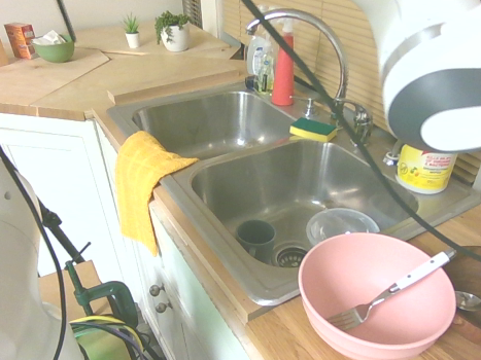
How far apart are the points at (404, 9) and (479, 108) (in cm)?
12.0
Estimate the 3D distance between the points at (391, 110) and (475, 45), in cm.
6.9
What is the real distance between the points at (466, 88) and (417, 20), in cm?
8.3
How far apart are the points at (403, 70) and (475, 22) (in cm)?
5.4
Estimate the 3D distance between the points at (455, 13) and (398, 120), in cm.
9.3
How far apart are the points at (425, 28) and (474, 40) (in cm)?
4.5
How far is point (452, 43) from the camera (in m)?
0.28
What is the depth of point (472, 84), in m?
0.28
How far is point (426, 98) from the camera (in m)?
0.29
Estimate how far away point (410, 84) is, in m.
0.30
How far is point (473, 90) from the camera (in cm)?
27.9
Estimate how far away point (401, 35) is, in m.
0.33
